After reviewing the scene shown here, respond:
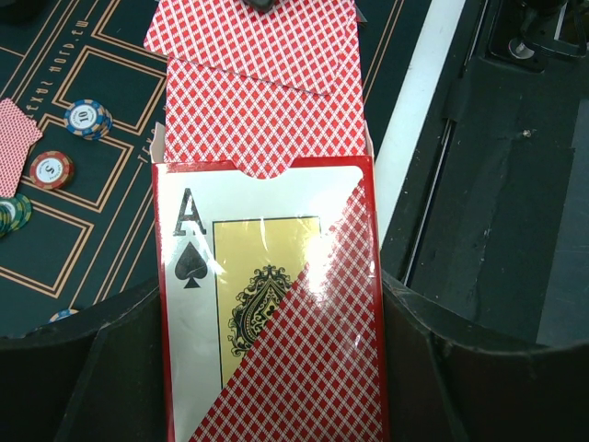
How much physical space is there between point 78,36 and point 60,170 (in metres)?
0.169

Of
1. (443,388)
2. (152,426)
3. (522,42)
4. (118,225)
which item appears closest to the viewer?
(443,388)

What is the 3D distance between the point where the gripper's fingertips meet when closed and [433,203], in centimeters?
28.1

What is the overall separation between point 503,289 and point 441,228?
0.086m

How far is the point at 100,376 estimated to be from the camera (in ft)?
0.233

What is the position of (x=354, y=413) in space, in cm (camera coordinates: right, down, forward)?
(1.8, 5.3, 10.2)

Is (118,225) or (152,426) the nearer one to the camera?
(152,426)

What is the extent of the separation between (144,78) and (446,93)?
1.120 ft

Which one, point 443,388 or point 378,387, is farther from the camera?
point 378,387

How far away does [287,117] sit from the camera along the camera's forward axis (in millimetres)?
111

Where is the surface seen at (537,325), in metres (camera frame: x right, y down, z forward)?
(0.244, 0.100, 0.355)

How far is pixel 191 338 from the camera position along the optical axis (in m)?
0.099

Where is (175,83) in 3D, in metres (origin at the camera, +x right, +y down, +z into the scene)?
(-0.036, -0.043, 0.110)

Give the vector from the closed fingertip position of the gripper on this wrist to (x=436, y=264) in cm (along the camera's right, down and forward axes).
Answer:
(15.1, 2.3, 21.7)

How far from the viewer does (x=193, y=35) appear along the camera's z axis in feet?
0.374

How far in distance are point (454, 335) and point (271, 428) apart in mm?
58

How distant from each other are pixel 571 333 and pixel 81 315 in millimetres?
432

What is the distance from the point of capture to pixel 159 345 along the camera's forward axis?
101 mm

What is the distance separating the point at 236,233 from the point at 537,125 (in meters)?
0.431

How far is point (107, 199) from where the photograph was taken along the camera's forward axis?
14.62 inches

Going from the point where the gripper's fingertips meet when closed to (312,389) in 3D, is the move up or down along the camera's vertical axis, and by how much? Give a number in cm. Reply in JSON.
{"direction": "down", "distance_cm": 2.9}

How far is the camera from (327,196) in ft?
0.348

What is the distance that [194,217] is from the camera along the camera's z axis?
0.334ft

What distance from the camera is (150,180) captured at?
0.377 m

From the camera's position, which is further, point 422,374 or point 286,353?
point 286,353

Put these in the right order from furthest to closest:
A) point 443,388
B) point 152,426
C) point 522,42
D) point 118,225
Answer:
point 522,42 → point 118,225 → point 152,426 → point 443,388

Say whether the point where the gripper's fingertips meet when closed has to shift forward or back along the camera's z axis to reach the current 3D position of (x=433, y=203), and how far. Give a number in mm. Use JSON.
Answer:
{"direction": "forward", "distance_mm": 232}
